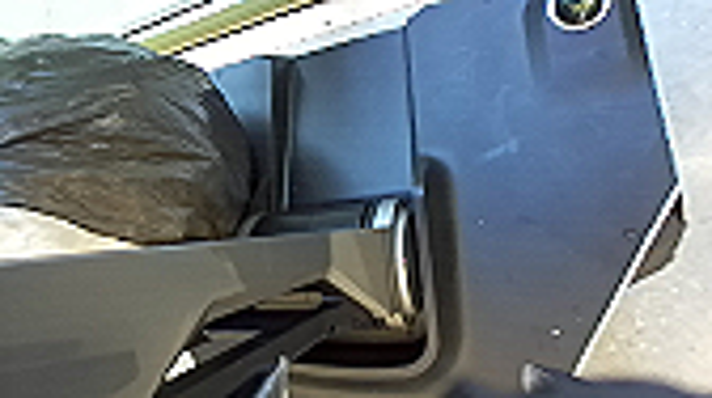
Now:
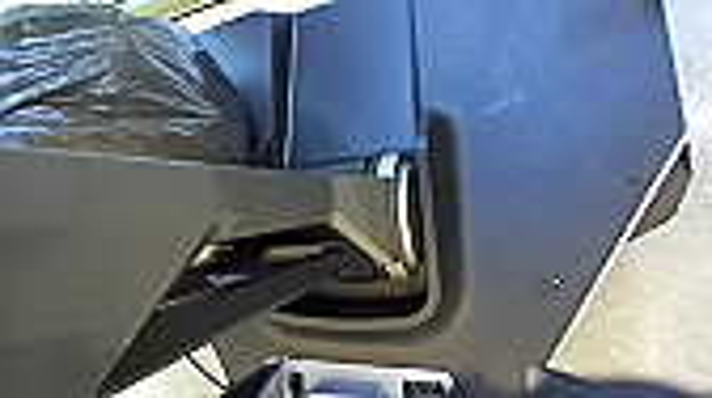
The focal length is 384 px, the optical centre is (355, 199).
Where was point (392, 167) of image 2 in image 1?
[388, 216]
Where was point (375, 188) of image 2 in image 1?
[371, 240]
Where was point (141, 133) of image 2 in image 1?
[138, 176]
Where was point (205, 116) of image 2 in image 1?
[205, 158]
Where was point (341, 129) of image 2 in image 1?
[341, 171]
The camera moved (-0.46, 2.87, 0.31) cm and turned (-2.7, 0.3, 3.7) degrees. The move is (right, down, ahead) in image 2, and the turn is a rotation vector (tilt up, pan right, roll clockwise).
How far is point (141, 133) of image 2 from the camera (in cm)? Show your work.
Same point in image 1: (138, 176)
Lens distortion: small
Without the rotation = (138, 176) rotated by (2.7, -0.3, -3.7) degrees = (133, 172)
Parallax in y = 172 - 133 = 39 px
Pixels from centre = 172 - 199 = -27 px
Depth = (focal length * move down - pixels from centre * move ahead) / parallax = (384 * 2.87 - (-27) * 0.31) / 39 = (1102.08 - (-8.37)) / 39 = 1110.45 / 39 = 28.5 cm
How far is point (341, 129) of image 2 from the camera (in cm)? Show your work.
Same point in image 1: (341, 171)
Lens distortion: small
Without the rotation = (341, 171) rotated by (2.7, -0.3, -3.7) degrees = (337, 154)
Parallax in y = 154 - 129 = 25 px
Pixels from centre = 154 - 199 = -45 px
Depth = (focal length * move down - pixels from centre * move ahead) / parallax = (384 * 2.87 - (-45) * 0.31) / 25 = (1102.08 - (-13.95)) / 25 = 1116.03 / 25 = 44.6 cm
